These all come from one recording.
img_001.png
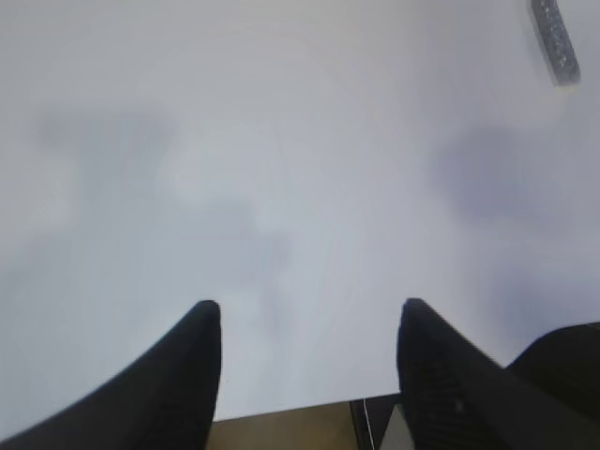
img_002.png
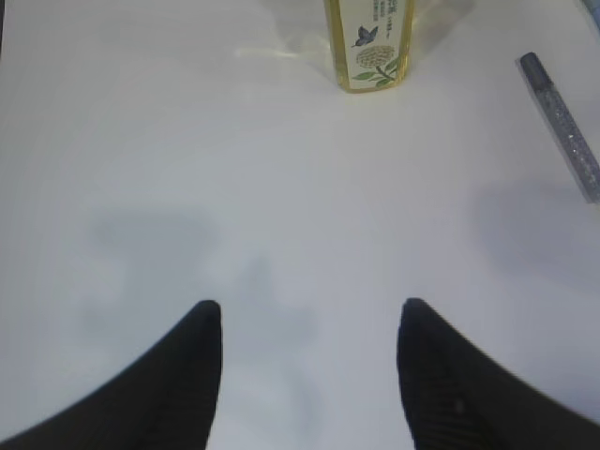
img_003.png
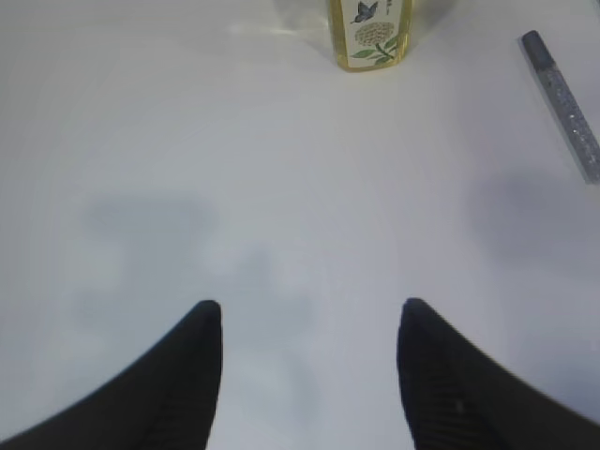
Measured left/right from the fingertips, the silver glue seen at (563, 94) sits 19.3 cm to the right.
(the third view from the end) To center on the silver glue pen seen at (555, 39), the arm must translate right.
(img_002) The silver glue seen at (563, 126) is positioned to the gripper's right.
